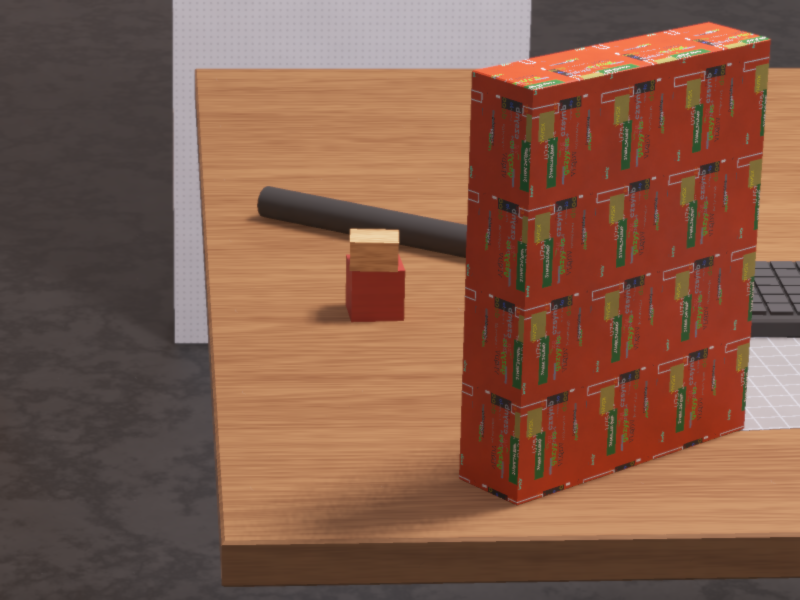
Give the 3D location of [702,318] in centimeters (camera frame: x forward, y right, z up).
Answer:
(173.6, 18.8, -1.2)

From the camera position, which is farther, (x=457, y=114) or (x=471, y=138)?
(x=457, y=114)

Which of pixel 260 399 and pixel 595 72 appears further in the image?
pixel 260 399

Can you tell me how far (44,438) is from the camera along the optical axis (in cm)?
345.6

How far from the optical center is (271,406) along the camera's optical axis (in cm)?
181.4

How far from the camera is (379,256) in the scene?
1.955 m

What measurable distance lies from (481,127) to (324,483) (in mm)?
242

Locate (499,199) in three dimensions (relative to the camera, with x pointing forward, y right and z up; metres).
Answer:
(1.625, 0.058, 0.058)

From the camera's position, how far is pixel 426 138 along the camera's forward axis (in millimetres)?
2416

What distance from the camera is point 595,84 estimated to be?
161.6cm

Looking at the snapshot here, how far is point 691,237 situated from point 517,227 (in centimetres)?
14.3

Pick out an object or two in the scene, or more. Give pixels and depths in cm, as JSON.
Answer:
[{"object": "block", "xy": [374, 250], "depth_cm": 195.3}]

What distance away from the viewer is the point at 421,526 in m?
1.639

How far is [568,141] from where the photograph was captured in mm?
1614

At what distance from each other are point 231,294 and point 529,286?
0.442 m

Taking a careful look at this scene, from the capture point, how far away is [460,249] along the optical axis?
2.096 meters

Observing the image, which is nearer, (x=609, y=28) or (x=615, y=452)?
(x=615, y=452)

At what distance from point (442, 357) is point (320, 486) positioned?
0.787 feet
